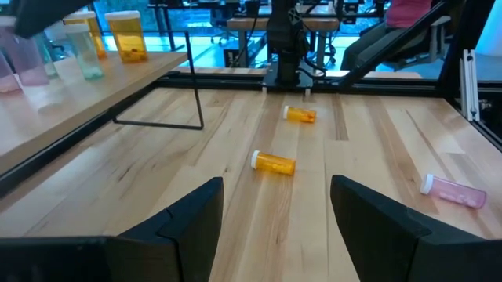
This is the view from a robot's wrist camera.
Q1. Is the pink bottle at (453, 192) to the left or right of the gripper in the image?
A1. right

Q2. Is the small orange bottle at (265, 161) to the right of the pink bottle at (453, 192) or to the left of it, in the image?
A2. left

